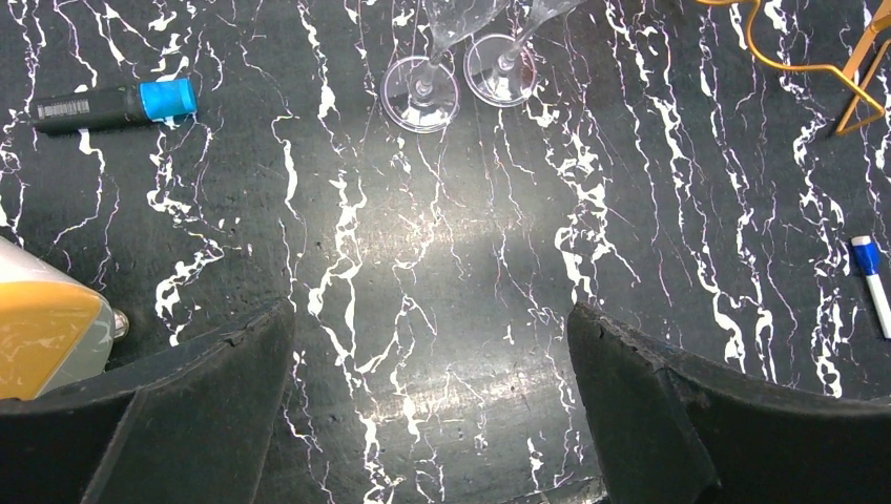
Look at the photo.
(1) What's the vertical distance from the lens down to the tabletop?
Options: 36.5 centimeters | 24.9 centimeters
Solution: 36.5 centimeters
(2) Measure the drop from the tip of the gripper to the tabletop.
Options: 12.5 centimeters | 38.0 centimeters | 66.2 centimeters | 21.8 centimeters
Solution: 21.8 centimeters
